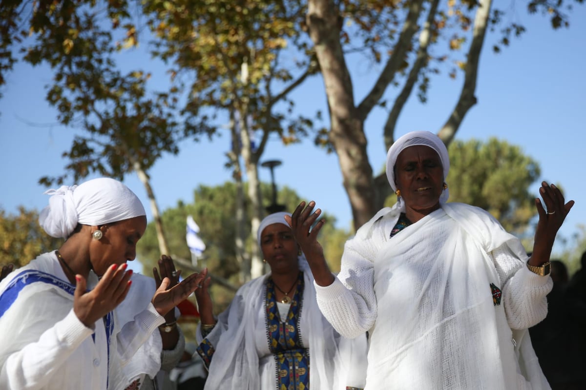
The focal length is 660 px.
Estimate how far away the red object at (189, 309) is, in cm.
850.8
